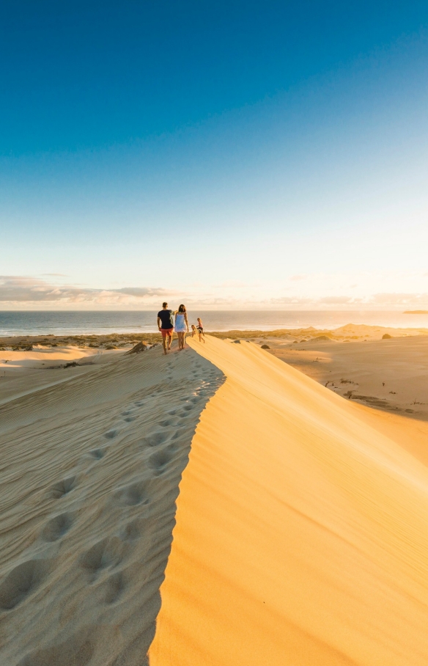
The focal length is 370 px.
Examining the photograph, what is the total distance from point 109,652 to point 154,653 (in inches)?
7.4

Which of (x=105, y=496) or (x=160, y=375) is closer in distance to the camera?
(x=105, y=496)

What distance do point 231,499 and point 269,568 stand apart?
579mm

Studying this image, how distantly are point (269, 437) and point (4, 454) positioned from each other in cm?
357

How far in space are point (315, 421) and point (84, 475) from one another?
480 cm

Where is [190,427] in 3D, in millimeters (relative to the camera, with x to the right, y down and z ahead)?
(-221, 902, 3564)

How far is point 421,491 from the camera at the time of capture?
17.5 feet

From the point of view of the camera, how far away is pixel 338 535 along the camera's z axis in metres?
2.59

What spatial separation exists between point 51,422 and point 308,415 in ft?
15.8

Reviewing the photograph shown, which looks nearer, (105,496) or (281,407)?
(105,496)

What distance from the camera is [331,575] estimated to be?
207cm

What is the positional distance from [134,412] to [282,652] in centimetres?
384

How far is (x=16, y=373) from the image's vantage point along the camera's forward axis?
15281 mm

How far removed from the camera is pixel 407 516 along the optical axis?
3846 millimetres

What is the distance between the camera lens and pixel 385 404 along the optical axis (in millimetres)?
11859

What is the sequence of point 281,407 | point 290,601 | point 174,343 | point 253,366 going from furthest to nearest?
point 174,343, point 253,366, point 281,407, point 290,601

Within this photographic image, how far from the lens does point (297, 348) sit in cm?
2450

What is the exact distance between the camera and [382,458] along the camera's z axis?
6.35 metres

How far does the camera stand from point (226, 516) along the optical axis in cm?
225

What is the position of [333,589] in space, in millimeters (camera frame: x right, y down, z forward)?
(627, 1348, 1959)

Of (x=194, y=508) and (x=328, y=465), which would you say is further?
(x=328, y=465)

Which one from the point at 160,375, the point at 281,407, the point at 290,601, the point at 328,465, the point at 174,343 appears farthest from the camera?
the point at 174,343

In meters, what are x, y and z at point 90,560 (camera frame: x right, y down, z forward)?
(-0.63, 1.16, 1.90)
